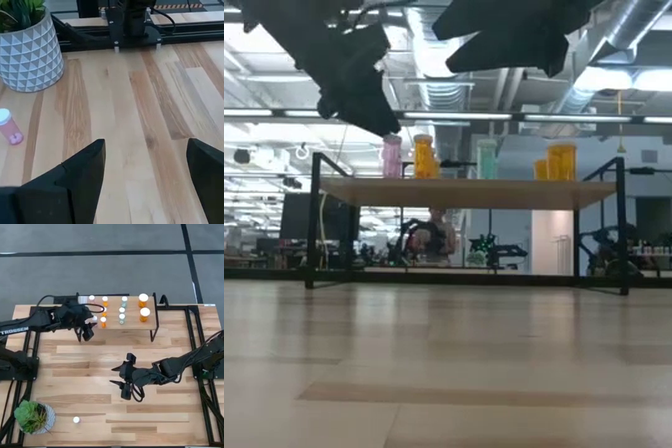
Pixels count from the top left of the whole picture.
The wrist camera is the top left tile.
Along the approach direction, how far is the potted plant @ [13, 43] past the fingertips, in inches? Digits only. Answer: 9.6
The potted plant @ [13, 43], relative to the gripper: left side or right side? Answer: left
